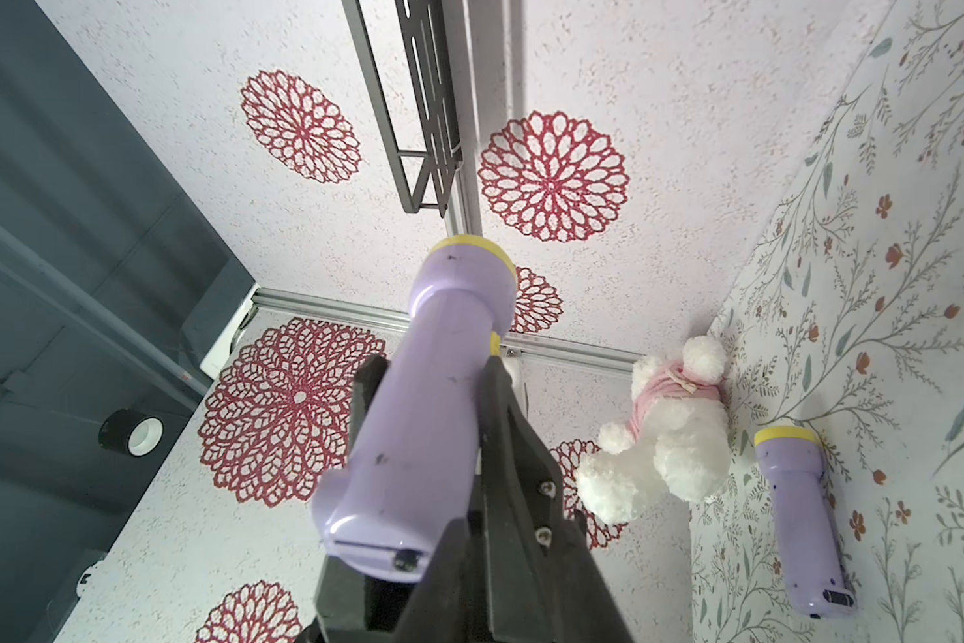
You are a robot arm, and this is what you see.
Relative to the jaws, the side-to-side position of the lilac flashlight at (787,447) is 22.0 cm to the right.
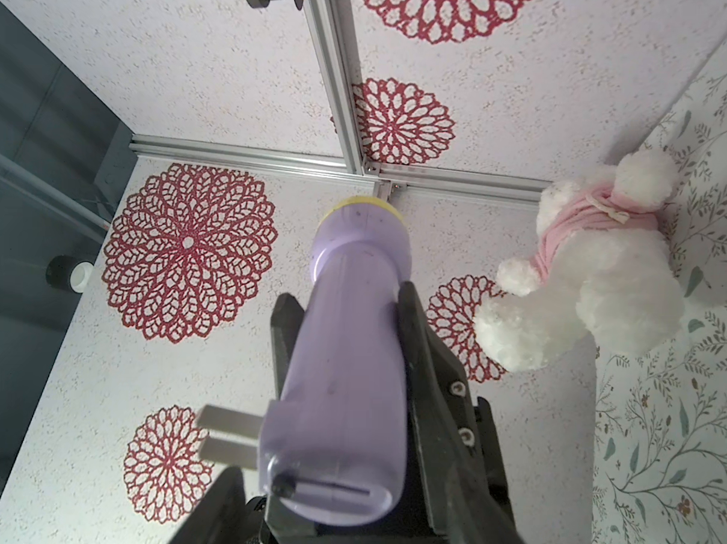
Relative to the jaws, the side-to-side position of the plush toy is 21.3 cm to the right.
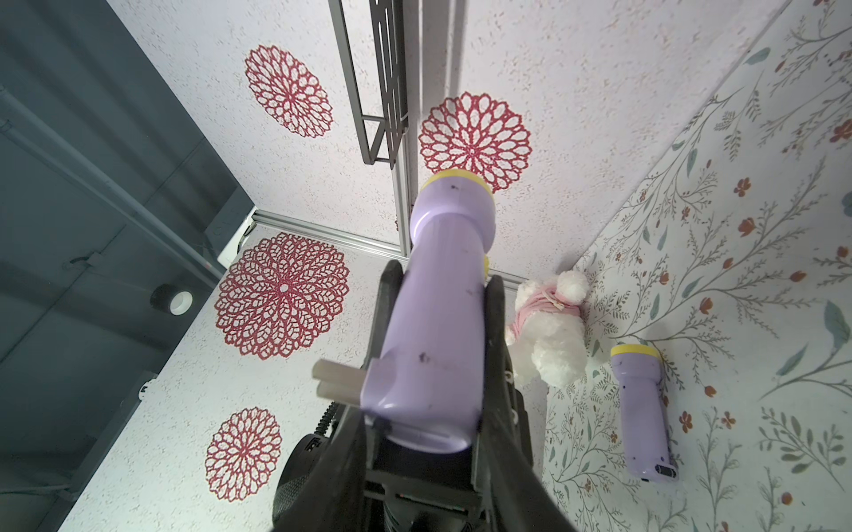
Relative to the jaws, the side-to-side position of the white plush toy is 18.1 cm to the right.
